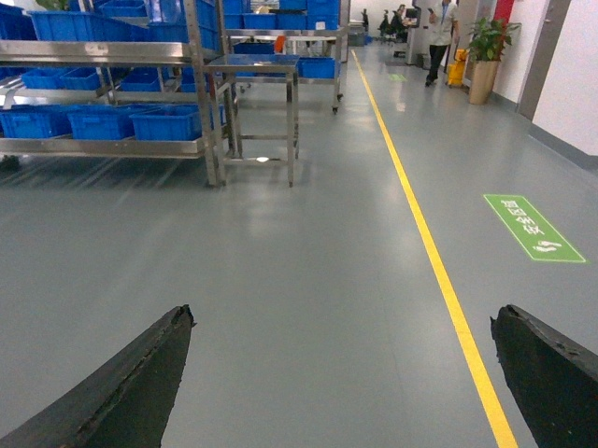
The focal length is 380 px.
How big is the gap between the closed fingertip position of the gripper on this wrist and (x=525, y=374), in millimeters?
46

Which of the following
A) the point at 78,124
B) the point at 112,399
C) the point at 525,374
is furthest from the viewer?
the point at 78,124

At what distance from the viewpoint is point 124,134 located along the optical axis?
2379 millimetres

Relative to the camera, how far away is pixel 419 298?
1618 mm

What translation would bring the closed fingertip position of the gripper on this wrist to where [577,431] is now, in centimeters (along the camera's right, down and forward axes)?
(4.5, 1.7, -2.7)

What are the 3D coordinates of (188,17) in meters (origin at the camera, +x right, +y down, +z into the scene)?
(-0.643, -1.185, 2.050)

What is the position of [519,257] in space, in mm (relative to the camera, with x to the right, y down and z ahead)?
(1068, 123, 1876)

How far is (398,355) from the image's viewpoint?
135.3 centimetres

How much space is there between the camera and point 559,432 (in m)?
0.08

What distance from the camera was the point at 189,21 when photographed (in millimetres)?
2064

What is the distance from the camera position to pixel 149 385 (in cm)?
7.7

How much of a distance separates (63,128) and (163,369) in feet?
9.59

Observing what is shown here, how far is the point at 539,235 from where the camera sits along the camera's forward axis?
2.06 meters

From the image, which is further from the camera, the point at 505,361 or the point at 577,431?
the point at 505,361

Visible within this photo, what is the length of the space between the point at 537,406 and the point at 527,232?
231.4 cm

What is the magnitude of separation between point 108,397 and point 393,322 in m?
1.51

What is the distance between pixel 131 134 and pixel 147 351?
2.69 meters

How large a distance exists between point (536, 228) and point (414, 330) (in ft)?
3.91

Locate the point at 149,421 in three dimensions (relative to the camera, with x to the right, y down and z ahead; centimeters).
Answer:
(-3.3, 4.0, 7.9)

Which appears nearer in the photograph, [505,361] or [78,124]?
[505,361]

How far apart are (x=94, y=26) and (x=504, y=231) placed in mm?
2544

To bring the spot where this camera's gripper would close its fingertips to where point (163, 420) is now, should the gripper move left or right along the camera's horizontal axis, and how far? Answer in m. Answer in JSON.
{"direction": "left", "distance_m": 0.042}

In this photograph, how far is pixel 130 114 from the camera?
239.9cm

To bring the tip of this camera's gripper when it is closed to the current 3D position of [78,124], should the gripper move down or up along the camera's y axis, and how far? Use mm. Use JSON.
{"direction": "up", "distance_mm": 696}

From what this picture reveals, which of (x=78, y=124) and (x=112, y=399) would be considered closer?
(x=112, y=399)

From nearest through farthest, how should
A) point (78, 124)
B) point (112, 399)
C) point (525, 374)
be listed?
1. point (112, 399)
2. point (525, 374)
3. point (78, 124)

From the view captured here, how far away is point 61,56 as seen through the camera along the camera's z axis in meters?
2.06
